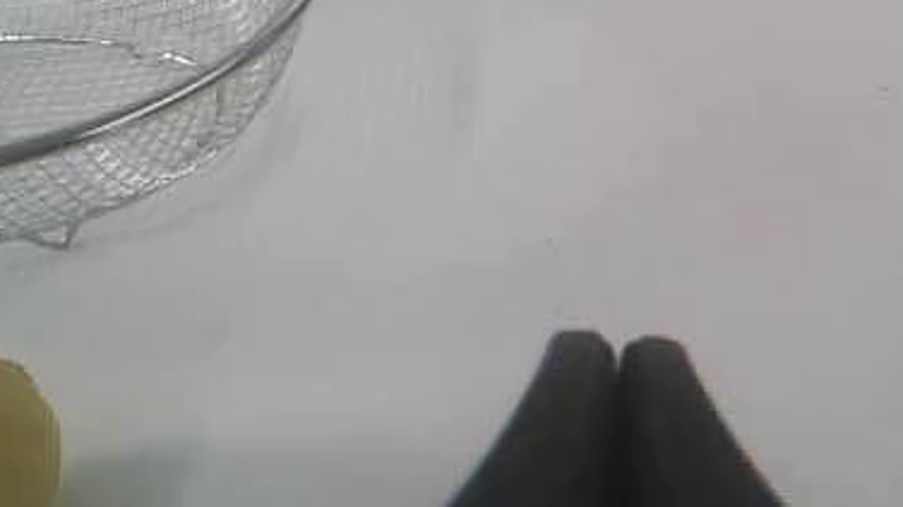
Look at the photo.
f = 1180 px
What's the horizontal offset of the basket at (78,22) from the tool tip in this view (centimetres)? -> Close to 21.5 cm to the left.
How far is it, along the gripper's heading, from the fingertips to the basket at (78,22) (centimetres)? -> Roughly 36.7 cm.
